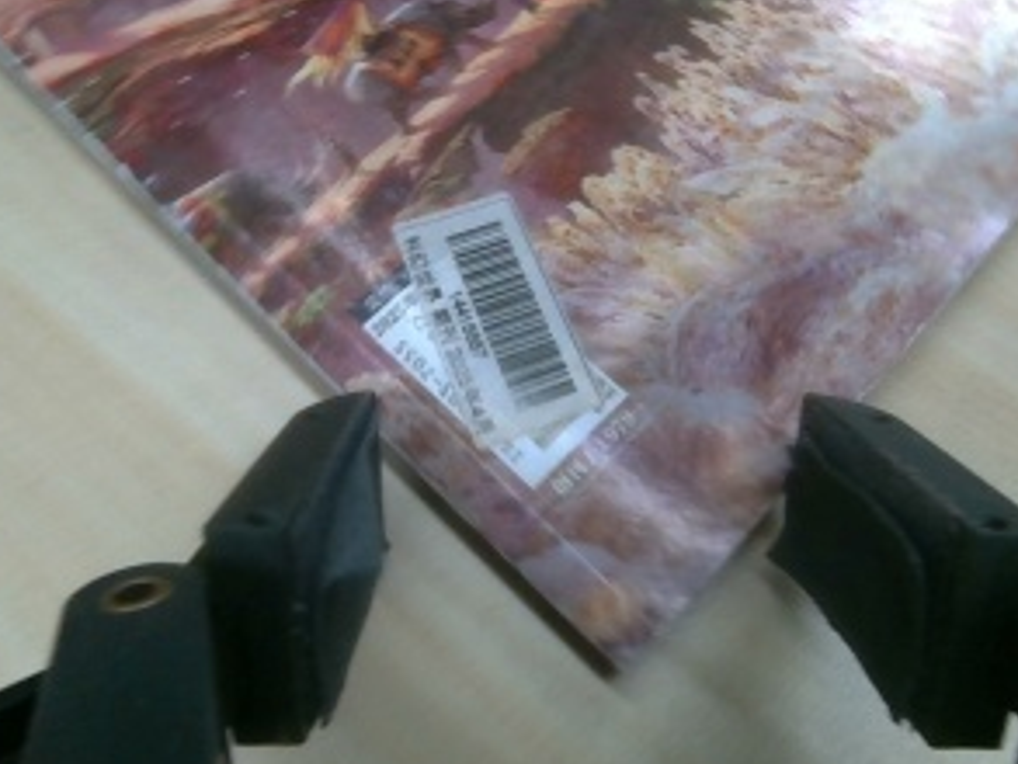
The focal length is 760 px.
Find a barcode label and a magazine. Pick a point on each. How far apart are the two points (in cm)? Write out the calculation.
Barcode label: at (502, 314), depth: about 11.5 cm
Magazine: at (616, 203), depth: about 12.4 cm
Offset in the image plane: about 2.7 cm
Depth offset = 12.4 - 11.5 = 0.9 cm
Straight-line distance = sqrt(offset in the image plane^2 + depth offset^2) = sqrt(2.7^2 + 0.9^2) = 2.8 cm
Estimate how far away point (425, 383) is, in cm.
11.0
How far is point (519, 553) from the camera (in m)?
0.102
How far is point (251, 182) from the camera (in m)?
0.124
